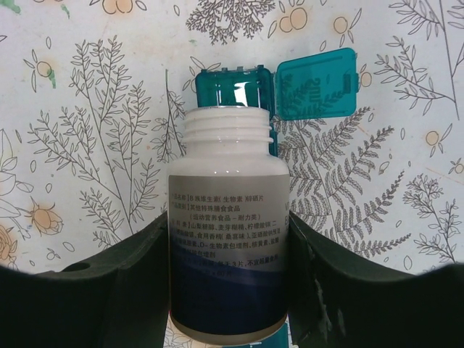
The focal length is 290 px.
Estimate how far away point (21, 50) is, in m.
0.157
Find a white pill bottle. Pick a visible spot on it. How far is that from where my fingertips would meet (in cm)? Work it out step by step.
Where the fingertips would meet: pixel (229, 213), depth ≈ 14.9 cm
White pill bottle: pixel (229, 188), depth ≈ 9.6 cm
Ahead = object depth − fingertip depth = 9.6 − 14.9 = -5.3 cm
Right of the fingertips ≈ 0.0 cm
Down from the fingertips ≈ -1.5 cm
Straight-line distance = √(ahead² + right² + down²) = √((-5.3)² + 0.0² + (-1.5)²) = 5.5 cm
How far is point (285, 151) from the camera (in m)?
0.172
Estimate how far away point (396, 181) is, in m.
0.177
